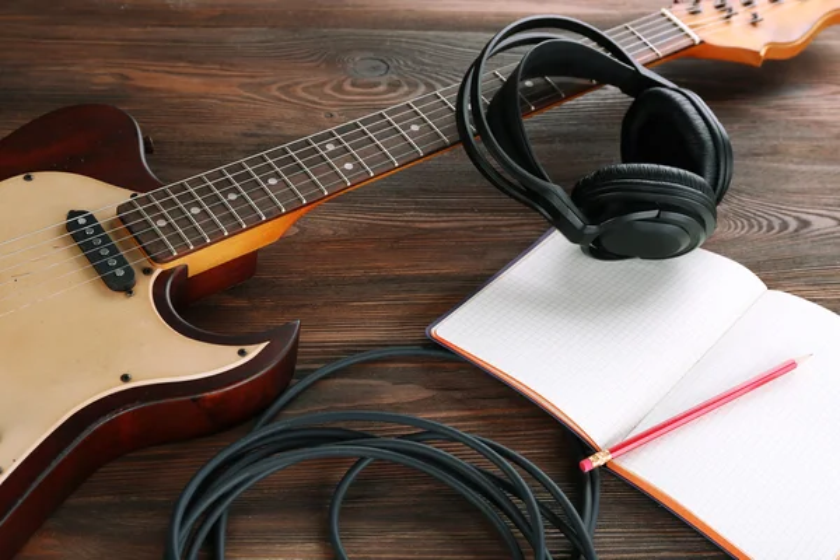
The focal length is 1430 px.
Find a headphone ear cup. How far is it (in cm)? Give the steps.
Position in the image: (647, 195)
Endpoints: (573, 200), (716, 217)
Size in pixels = √((716 − 573)² + (217 − 200)²) = 144 px
Actual size ≈ 9.7 cm
Depth = focal length × actual size ÷ size in pixels = 1430 × 9.7 ÷ 144 = 96.3 cm
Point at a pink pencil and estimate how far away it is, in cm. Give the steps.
Position in the image: (689, 416)
Endpoints: (583, 469), (809, 354)
Size in pixels = √((809 − 583)² + (469 − 354)²) = 254 px
Actual size ≈ 16.9 cm
Depth = focal length × actual size ÷ size in pixels = 1430 × 16.9 ÷ 254 = 95.1 cm
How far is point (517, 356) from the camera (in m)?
0.996
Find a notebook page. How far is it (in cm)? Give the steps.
Position in the image: (599, 328)
Endpoints: (434, 336), (765, 289)
Size in pixels = √((765 − 434)² + (336 − 289)²) = 334 px
Actual size ≈ 23.7 cm
Depth = focal length × actual size ÷ size in pixels = 1430 × 23.7 ÷ 334 = 101.5 cm
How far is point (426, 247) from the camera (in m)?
1.095
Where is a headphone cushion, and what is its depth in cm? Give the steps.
Position in the image: (641, 192)
Endpoints: (571, 192), (713, 193)
Size in pixels = √((713 − 571)² + (193 − 192)²) = 142 px
Actual size ≈ 9.5 cm
Depth = focal length × actual size ÷ size in pixels = 1430 × 9.5 ÷ 142 = 95.7 cm
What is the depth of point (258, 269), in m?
1.067
